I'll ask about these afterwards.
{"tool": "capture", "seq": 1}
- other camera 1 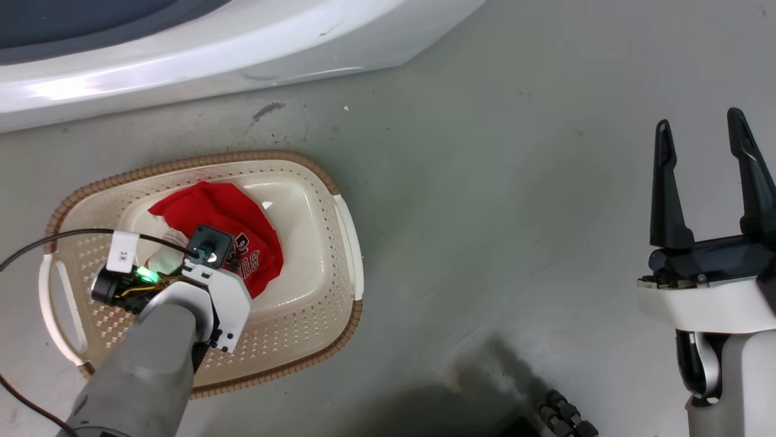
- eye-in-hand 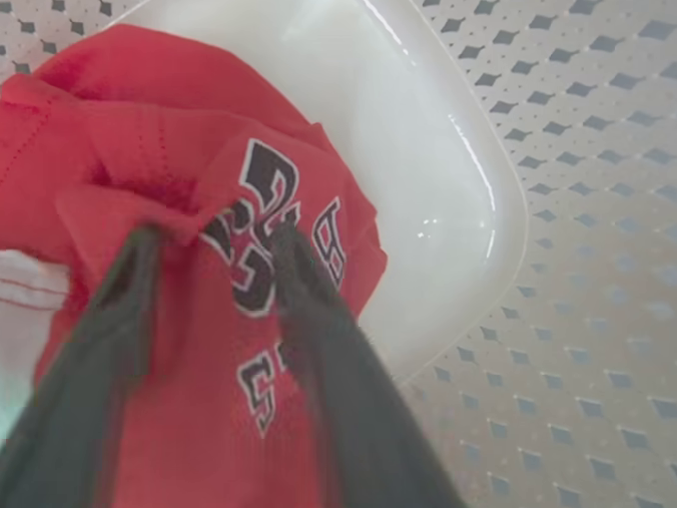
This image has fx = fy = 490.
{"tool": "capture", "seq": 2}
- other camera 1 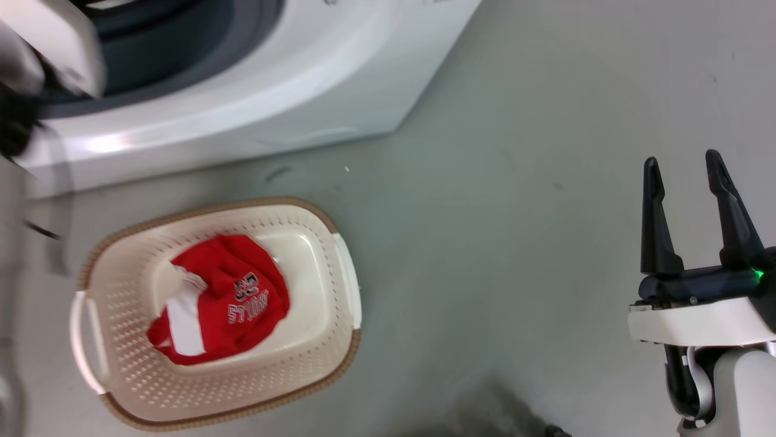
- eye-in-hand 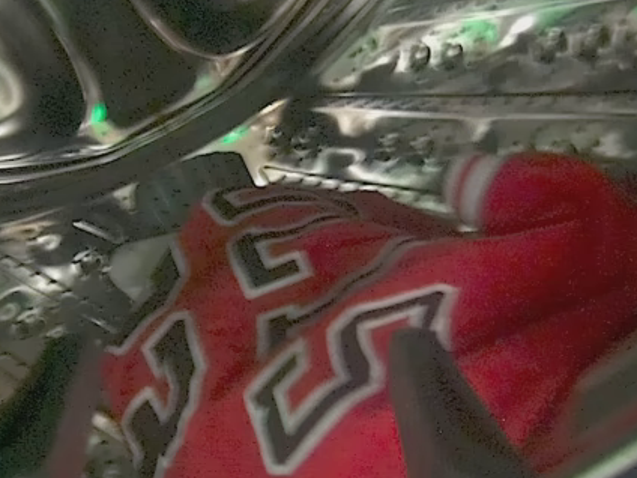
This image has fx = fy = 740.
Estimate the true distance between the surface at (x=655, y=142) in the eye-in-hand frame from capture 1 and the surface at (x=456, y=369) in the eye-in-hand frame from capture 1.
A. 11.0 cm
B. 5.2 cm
A
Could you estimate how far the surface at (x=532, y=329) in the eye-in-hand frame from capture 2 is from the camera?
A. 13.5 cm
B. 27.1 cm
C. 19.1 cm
C
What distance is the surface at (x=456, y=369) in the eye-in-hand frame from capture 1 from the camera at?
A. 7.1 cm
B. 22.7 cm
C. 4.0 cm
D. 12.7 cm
B
